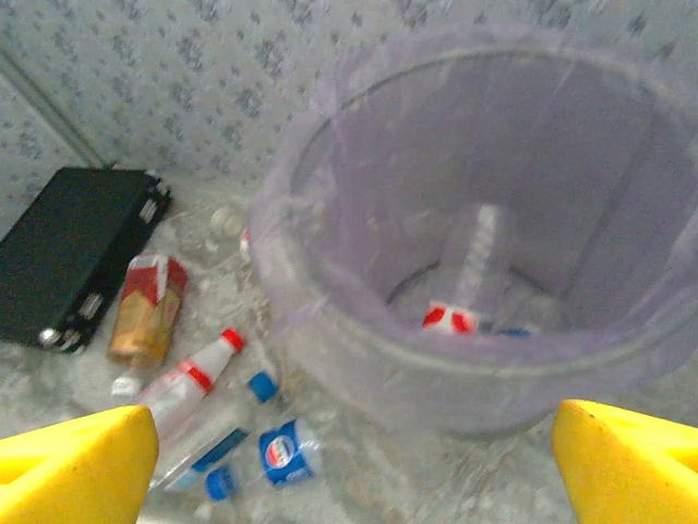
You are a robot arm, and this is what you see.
The camera is separated from the black case at pixel (65, 257) by 602mm.
The camera is separated from point (568, 439) by 88mm.
The camera is separated from the red cap at pixel (232, 340) by 520mm.
The camera is separated from the pale purple bin at pixel (328, 317) by 226mm.
The camera is separated from the red-labelled bottle at pixel (453, 319) by 410mm.
The camera is separated from point (350, 447) by 453mm.
